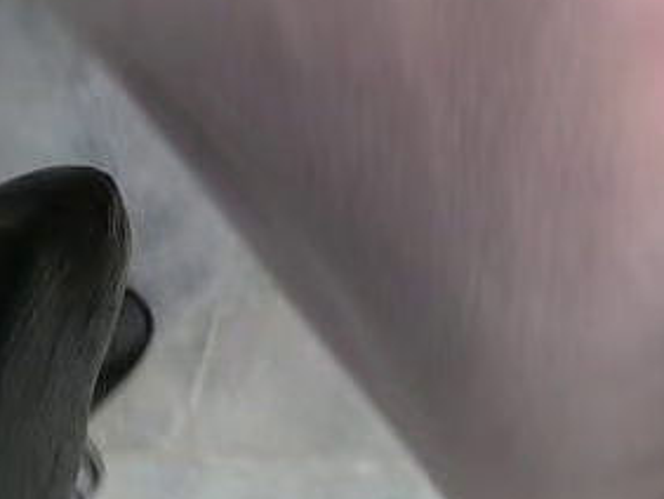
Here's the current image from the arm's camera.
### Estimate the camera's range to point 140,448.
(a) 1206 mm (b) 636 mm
b

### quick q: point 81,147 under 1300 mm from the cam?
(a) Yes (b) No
a

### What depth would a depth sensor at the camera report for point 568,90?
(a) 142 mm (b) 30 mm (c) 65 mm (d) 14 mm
c

